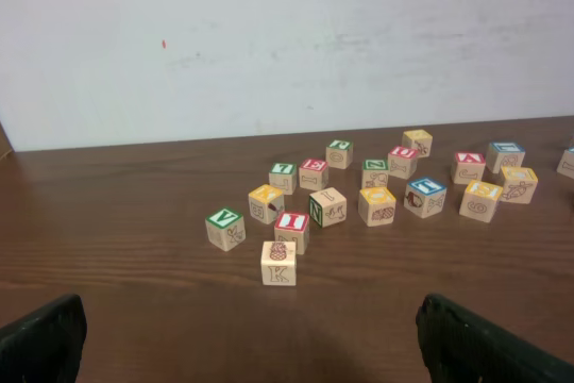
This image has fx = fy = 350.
jaw tip to the block located at (x=277, y=261) distance:
21 cm.
